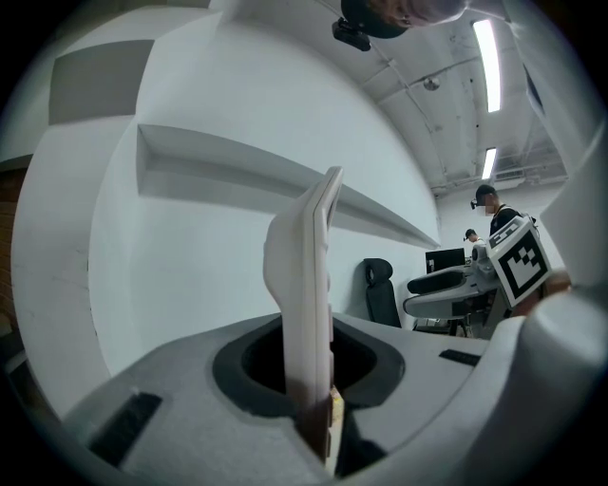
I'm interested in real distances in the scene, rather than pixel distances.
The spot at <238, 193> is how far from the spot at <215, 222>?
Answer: 14.2 centimetres
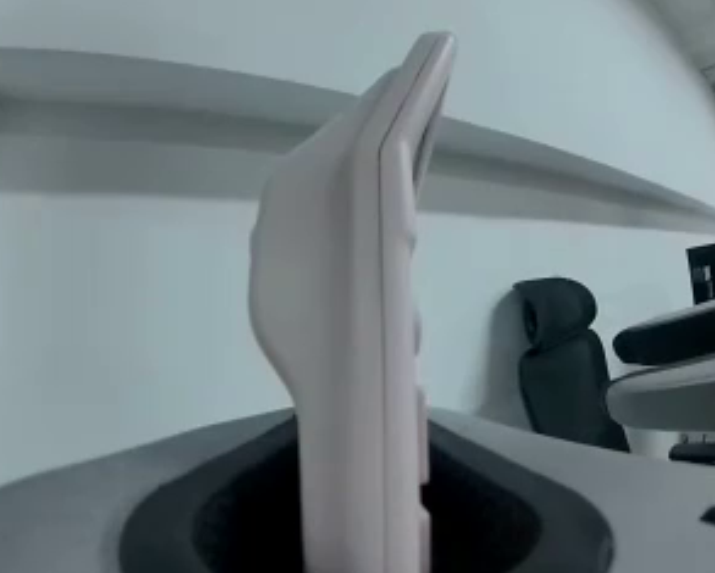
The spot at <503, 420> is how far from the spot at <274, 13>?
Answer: 101.6 centimetres
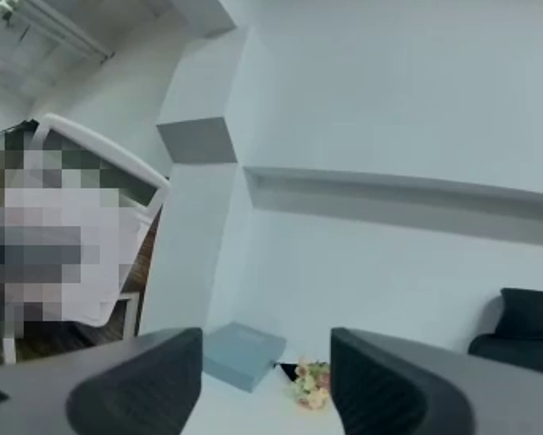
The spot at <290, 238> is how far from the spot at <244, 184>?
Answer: 31.2 centimetres
